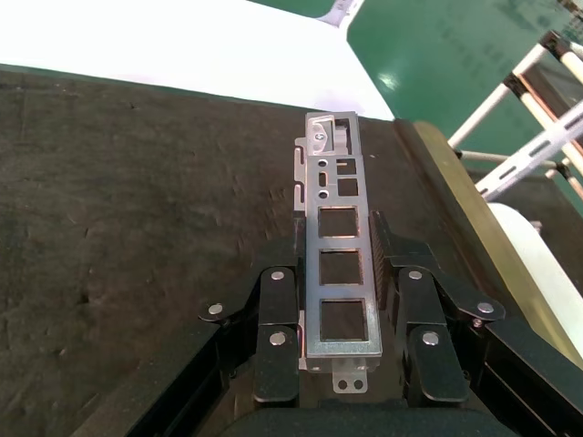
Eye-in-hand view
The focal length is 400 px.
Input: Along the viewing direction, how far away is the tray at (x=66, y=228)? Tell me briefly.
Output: About 21.3 centimeters from the camera.
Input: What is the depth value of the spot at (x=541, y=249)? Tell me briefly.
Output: Around 45.4 centimeters.
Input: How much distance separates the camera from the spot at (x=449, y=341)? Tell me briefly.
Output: Looks like 9.2 centimeters.
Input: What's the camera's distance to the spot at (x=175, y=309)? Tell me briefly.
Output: I'd say 20.9 centimeters.
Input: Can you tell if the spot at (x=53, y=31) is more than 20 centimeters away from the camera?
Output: yes
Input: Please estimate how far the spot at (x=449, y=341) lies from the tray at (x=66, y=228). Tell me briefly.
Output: Roughly 19.8 centimeters in a straight line.
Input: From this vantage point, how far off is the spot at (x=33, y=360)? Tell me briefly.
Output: Around 17.2 centimeters.
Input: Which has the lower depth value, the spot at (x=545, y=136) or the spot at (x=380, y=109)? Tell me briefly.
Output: That's the spot at (x=545, y=136).
